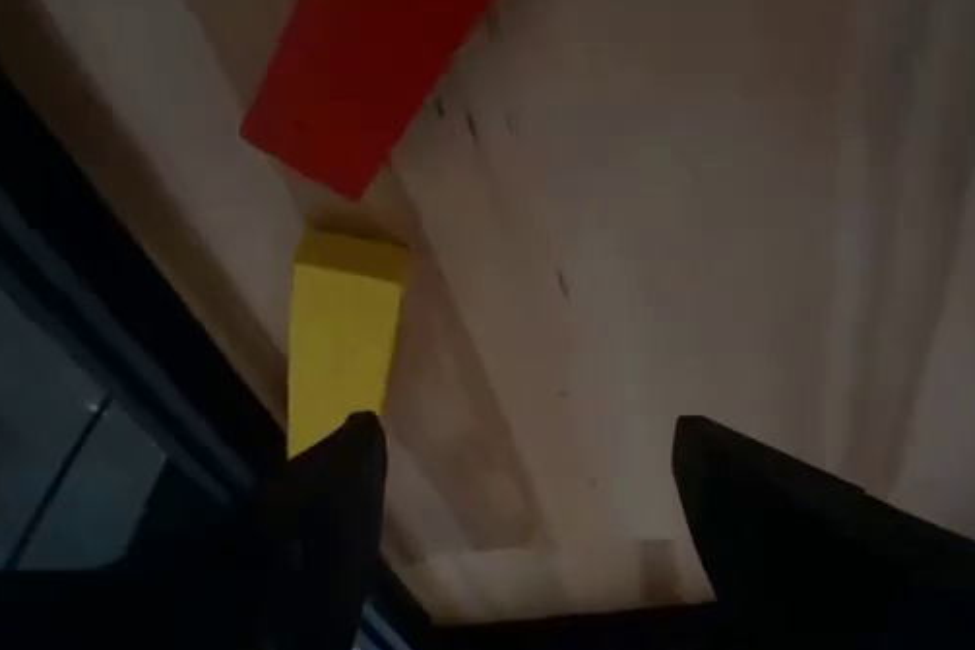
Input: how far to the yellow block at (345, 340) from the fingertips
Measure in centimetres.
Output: Roughly 5.9 centimetres.
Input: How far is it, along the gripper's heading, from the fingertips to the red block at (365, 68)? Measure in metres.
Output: About 0.014 metres along the axis.
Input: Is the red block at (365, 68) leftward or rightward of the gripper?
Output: That's left.
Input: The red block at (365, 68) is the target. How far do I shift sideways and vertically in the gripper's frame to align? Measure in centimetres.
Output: It's 3.0 centimetres to the left and 6.1 centimetres up.
